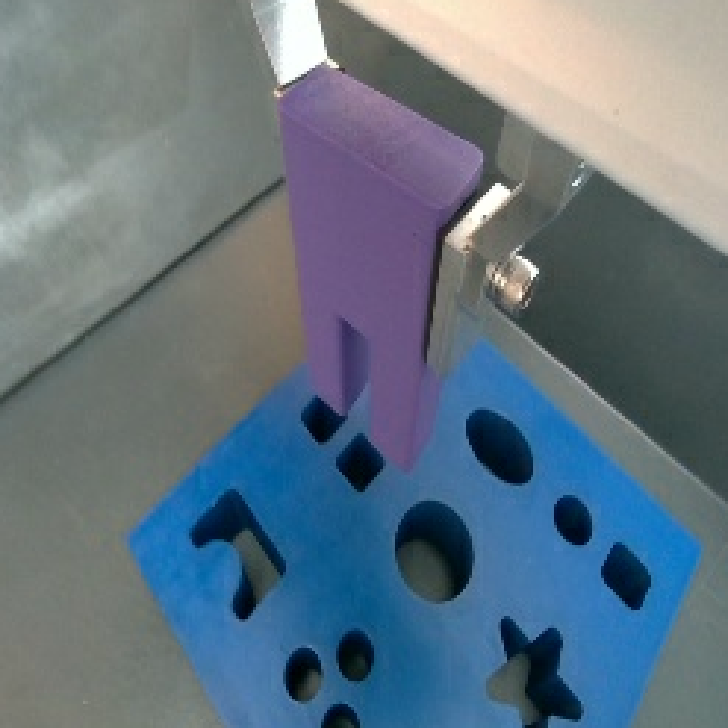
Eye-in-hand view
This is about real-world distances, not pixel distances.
Measured point to point, point 434,252 and point 428,313 are 2 centimeters apart.
Relative to the camera, point 567,184 sits at a depth of 9 centimeters.
Of point 42,84 and point 502,708, the one with the larger depth is point 42,84.
Point 42,84 lies at a distance from point 476,505 of about 39 centimeters.
